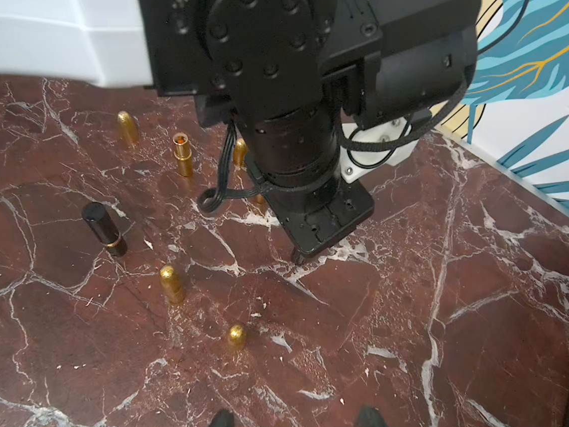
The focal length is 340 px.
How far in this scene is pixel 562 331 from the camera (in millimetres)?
416

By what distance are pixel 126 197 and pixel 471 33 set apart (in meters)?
0.379

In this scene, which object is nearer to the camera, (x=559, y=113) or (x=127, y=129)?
(x=127, y=129)

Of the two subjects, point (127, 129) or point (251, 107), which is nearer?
point (251, 107)

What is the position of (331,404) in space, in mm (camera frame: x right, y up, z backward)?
(49, -185, -341)

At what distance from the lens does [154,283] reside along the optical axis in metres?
0.372

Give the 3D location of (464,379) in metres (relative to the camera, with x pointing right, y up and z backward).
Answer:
(0.206, -0.177, -0.371)

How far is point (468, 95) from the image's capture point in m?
0.526

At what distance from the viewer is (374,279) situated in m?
0.412

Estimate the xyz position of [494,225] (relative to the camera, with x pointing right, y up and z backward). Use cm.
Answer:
(30.1, -1.7, -47.5)

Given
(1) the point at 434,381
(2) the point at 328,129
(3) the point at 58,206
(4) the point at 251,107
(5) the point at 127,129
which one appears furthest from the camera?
(5) the point at 127,129

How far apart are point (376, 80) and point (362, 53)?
0.058ft

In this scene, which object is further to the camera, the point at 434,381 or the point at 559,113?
the point at 559,113

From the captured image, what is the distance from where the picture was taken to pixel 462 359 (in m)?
0.381

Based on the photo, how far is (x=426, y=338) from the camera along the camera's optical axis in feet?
1.268

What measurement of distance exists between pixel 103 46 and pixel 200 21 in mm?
32

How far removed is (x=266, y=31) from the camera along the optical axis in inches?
4.61

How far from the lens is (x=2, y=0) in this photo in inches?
3.94

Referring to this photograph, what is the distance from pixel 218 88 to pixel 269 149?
5.7cm

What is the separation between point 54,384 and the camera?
1.039 feet

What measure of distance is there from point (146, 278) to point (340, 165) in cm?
24.7

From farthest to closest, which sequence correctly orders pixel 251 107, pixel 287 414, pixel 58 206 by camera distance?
pixel 58 206 > pixel 287 414 > pixel 251 107

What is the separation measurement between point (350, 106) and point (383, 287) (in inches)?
10.90
